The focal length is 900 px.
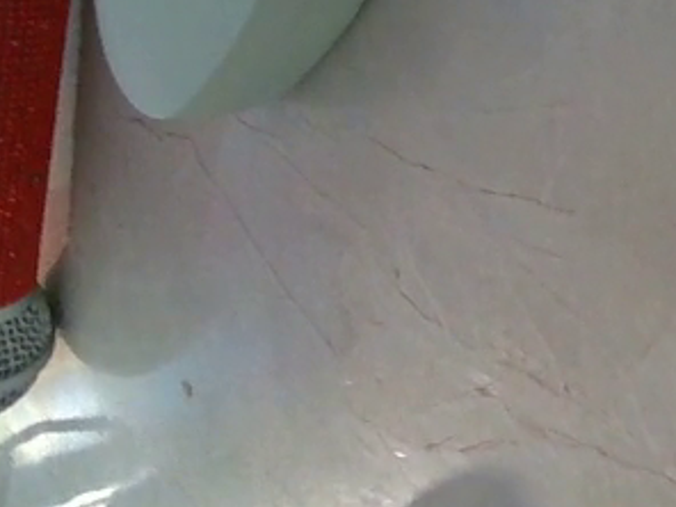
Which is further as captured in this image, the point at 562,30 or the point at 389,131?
the point at 389,131

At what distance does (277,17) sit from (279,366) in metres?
0.078

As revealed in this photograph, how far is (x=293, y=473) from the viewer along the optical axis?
18.9 centimetres

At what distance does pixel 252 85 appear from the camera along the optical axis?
0.482 ft

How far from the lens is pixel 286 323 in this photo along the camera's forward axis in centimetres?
18.0

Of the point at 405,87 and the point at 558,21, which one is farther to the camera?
the point at 405,87

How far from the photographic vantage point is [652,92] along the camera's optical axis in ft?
0.347

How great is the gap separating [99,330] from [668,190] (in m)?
0.185

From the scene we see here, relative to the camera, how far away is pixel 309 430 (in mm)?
181

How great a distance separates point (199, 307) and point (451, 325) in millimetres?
82

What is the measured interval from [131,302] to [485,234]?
0.422 feet

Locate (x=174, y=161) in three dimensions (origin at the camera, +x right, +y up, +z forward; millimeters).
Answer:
(-36, 21, 205)

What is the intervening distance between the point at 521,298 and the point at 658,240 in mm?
25

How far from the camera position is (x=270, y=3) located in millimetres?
129

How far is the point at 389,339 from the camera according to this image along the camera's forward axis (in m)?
0.155

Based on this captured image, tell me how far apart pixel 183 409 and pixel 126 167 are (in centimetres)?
6.0

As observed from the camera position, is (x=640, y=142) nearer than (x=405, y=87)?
Yes

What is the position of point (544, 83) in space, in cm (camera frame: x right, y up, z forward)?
(2.8, 2.3, 11.9)

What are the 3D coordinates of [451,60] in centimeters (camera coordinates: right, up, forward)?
(1.7, 2.9, 13.2)

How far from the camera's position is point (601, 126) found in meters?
0.112

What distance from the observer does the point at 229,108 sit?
0.153m
